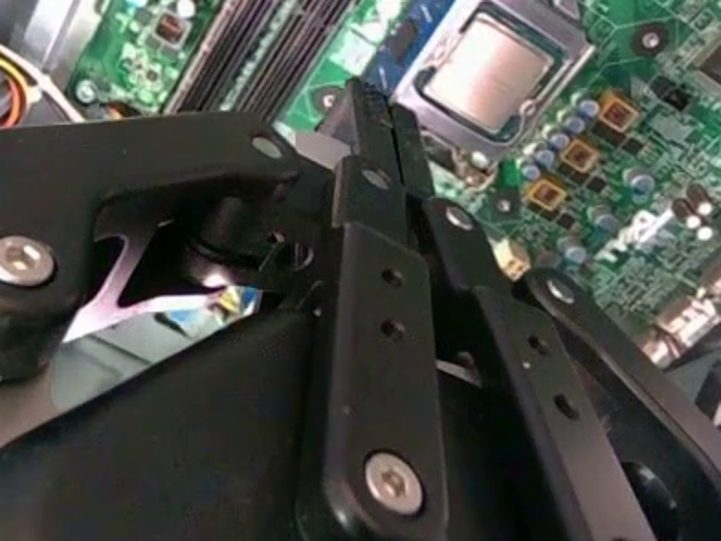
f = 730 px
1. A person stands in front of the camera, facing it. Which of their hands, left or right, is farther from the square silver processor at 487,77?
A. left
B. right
B
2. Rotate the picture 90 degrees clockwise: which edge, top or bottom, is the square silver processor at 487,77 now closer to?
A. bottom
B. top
A
